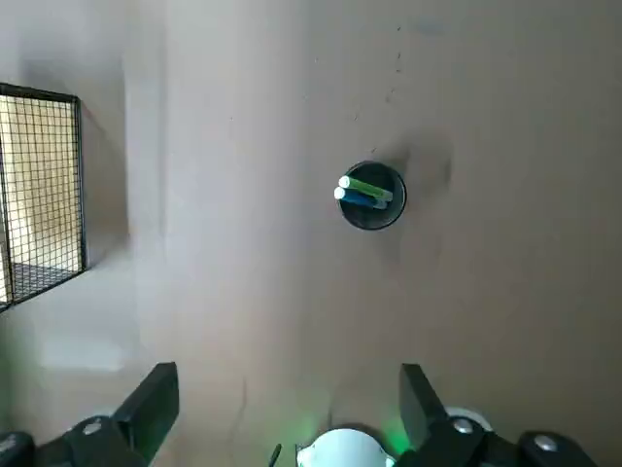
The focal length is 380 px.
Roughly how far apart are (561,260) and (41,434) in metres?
1.037

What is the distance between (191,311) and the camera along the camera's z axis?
26.35 inches

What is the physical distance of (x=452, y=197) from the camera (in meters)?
0.579

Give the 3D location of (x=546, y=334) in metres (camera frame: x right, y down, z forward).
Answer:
(0.388, 0.164, 0.618)

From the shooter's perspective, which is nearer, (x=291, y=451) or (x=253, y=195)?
(x=253, y=195)

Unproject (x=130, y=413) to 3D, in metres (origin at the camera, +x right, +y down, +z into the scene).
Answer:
(-0.052, 0.051, 0.106)

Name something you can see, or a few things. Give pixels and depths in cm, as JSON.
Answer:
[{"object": "pen holder", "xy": [399, 206], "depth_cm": 52.9}]

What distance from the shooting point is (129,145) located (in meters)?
0.605

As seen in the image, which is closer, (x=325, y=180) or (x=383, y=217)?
(x=383, y=217)

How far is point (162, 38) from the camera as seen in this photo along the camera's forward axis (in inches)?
22.07

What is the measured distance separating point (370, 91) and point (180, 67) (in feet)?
0.953

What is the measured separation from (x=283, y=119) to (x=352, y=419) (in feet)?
1.793

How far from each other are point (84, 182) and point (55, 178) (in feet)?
0.141

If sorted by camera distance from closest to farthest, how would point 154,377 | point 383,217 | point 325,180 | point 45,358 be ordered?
point 154,377
point 383,217
point 325,180
point 45,358

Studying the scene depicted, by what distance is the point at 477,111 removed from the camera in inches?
21.46

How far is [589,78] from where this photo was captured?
0.521 m

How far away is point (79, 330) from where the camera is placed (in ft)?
2.301

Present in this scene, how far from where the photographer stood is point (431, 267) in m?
0.609
